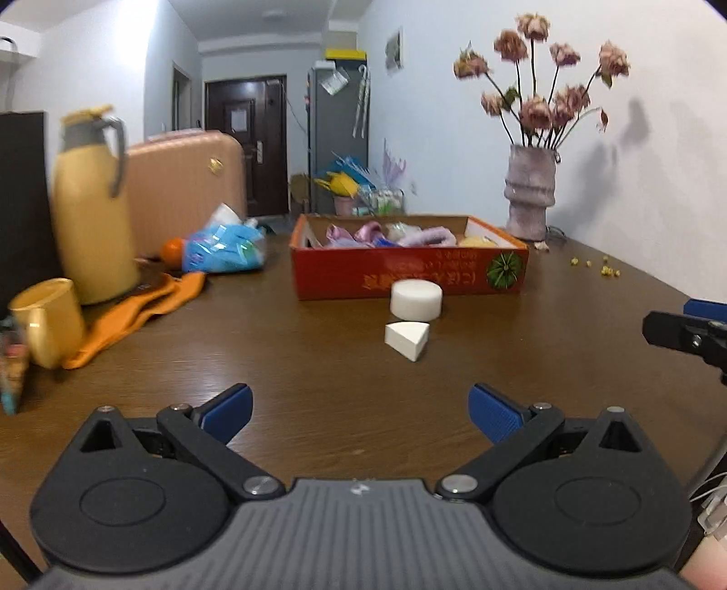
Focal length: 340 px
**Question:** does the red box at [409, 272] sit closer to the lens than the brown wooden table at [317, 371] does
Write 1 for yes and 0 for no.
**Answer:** 0

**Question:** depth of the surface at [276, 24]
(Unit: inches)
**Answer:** 121.1 in

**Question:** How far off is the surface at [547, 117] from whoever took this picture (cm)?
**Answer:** 52.5 cm

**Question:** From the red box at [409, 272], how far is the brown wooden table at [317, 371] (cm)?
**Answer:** 19.4 cm

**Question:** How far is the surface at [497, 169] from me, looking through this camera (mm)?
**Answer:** 1216 mm

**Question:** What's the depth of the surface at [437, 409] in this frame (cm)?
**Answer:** 25.9 cm

